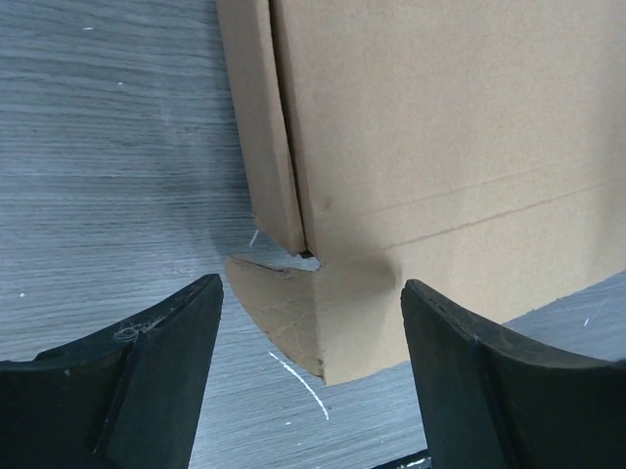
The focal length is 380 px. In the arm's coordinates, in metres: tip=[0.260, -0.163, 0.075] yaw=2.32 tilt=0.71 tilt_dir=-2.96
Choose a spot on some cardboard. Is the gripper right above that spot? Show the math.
Cardboard: at (433, 142)
Spot straight below the gripper: (307, 279)
Offset right in the picture ≈ 0.048 m
Offset up in the picture ≈ 0.052 m
Picture right, in the arm's axes = (cos(yaw), sin(yaw)) = (cos(2.32), sin(2.32)) = (-0.681, 0.732)
Picture up, in the arm's axes = (-sin(yaw), cos(yaw)) = (-0.732, -0.681)
Move = offset right × picture right + offset up × picture up = 0.048 × (-0.681, 0.732) + 0.052 × (-0.732, -0.681) = (-0.071, 0.000) m
Target = tip + move = (0.260, -0.163) + (-0.071, 0.000) = (0.189, -0.163) m
Length of the move = √((-0.071)² + 0.000²) = 0.071 m
Lined up (within 0.02 m)? 0.071 ≥ 0.02, so no
